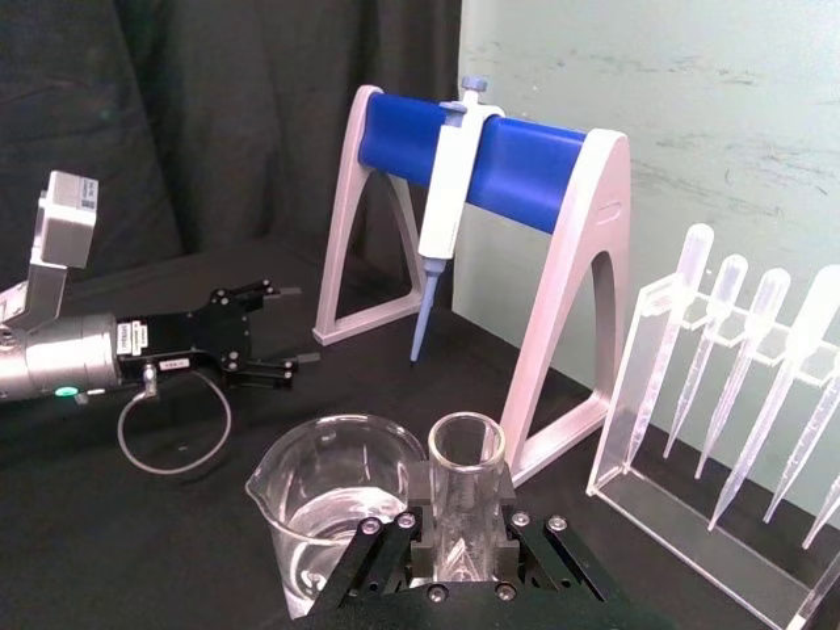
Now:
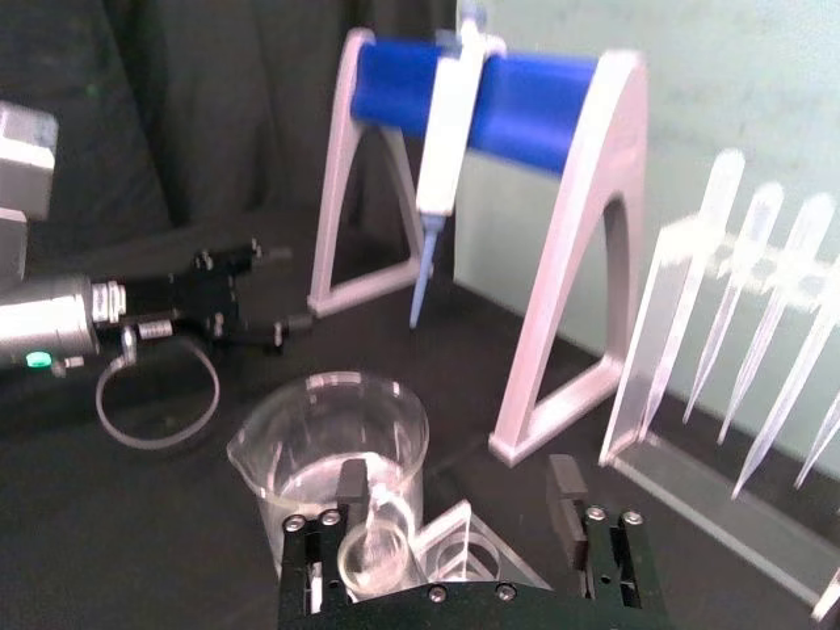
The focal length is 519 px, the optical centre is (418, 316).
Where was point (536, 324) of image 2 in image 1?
[528, 366]
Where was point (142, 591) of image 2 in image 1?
[159, 611]
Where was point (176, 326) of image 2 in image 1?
[193, 360]
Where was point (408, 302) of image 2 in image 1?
[410, 339]
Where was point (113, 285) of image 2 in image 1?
[137, 324]
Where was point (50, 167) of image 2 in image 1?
[92, 224]
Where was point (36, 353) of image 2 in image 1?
[65, 388]
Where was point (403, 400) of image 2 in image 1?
[405, 438]
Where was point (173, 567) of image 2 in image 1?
[188, 589]
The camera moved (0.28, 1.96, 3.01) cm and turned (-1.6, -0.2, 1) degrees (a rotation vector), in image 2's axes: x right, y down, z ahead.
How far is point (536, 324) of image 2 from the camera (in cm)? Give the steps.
In image 1: (528, 366)
Lens distortion: small
Corrected for the turn = (528, 366) rotated by (1.6, 0.2, -1) degrees = (530, 350)
Parallax in y = 350 − 324 = 26 px
Pixels from centre = 350 − 316 = 34 px
Depth = (focal length × move down − pixels from centre × move ahead) / parallax = (519 × 1.96 − 34 × 3.01) / 26 = (1017.24 − 102.34) / 26 = 914.9 / 26 = 35.2 cm
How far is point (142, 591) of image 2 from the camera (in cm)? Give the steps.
In image 1: (159, 611)
Lens distortion: small
Corrected for the turn = (159, 611) rotated by (1.6, 0.2, -1) degrees = (170, 596)
Parallax in x = 170 − 142 = 28 px
Pixels from centre = 170 − 418 = -248 px
Depth = (focal length × move right − pixels from centre × move ahead) / parallax = (519 × 0.28 − (-248) × 3.01) / 28 = (145.32 − (-746.48)) / 28 = 891.8 / 28 = 31.8 cm
